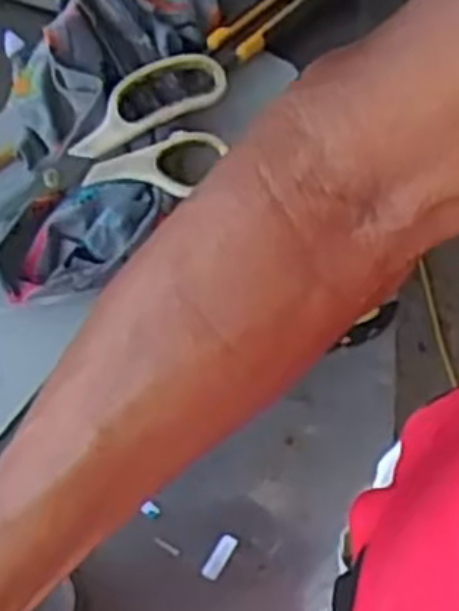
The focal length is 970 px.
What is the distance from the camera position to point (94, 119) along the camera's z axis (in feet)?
2.00

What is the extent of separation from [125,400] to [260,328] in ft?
0.17

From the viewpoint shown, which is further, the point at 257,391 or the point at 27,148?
the point at 27,148

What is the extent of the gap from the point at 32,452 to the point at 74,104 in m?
0.31

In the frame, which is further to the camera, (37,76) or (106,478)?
(37,76)

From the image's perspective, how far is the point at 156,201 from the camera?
59.4 cm

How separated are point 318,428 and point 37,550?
235mm

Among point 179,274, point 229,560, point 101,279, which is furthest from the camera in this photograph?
point 101,279

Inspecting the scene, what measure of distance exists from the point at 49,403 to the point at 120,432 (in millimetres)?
31

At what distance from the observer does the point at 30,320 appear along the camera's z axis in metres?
0.56

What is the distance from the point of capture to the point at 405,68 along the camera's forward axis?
29.4 centimetres

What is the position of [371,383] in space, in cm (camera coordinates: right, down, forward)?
(8.1, 4.5, 55.9)

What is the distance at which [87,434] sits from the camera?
33.1 centimetres

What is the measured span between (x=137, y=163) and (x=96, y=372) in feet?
0.93

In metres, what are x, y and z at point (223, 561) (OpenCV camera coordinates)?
(-0.003, 0.135, 0.501)

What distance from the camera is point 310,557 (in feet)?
1.67

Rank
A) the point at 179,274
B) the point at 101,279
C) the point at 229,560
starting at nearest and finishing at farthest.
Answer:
the point at 179,274
the point at 229,560
the point at 101,279

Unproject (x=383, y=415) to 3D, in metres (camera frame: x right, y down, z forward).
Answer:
(0.088, 0.063, 0.556)

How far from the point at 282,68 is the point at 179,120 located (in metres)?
0.10

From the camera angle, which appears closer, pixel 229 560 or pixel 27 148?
pixel 229 560

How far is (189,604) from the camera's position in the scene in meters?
0.49

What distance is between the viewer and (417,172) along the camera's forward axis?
0.998ft

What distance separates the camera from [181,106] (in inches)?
23.67
